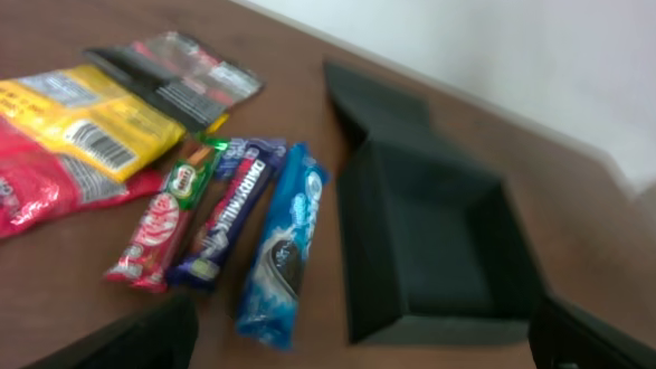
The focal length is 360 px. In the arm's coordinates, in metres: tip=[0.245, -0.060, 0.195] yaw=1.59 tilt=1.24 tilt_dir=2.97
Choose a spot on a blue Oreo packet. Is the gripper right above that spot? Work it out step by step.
Blue Oreo packet: pixel (272, 289)
Going straight down, the gripper lands: below the picture
Offset right in the picture ≈ 0.022 m
Offset up in the picture ≈ 0.079 m
Picture right, in the arm's axes = (cos(yaw), sin(yaw)) = (cos(1.59), sin(1.59)) = (-0.019, 1.000)
Picture up, in the arm's axes = (-sin(yaw), cos(yaw)) = (-1.000, -0.019)
Move = offset right × picture right + offset up × picture up = 0.022 × (-0.019, 1.000) + 0.079 × (-1.000, -0.019) = (-0.079, 0.020) m
Target = tip + move = (0.245, -0.060) + (-0.079, 0.020) = (0.166, -0.040) m
Distance to move = √((-0.079)² + 0.020²) = 0.081 m
Lined up (within 0.02 m)? 0.081 ≥ 0.02, so no
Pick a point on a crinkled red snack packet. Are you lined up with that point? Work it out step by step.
Crinkled red snack packet: pixel (53, 187)
Going straight down, the gripper lands: below the picture
Offset right in the picture ≈ -0.131 m
Offset up in the picture ≈ 0.113 m
Picture right, in the arm's axes = (cos(yaw), sin(yaw)) = (cos(1.59), sin(1.59)) = (-0.019, 1.000)
Picture up, in the arm's axes = (-sin(yaw), cos(yaw)) = (-1.000, -0.019)
Move = offset right × picture right + offset up × picture up = -0.131 × (-0.019, 1.000) + 0.113 × (-1.000, -0.019) = (-0.111, -0.133) m
Target = tip + move = (0.245, -0.060) + (-0.111, -0.133) = (0.134, -0.193) m
Distance to move = √((-0.111)² + (-0.133)²) = 0.173 m
Lined up (within 0.02 m)? 0.173 ≥ 0.02, so no
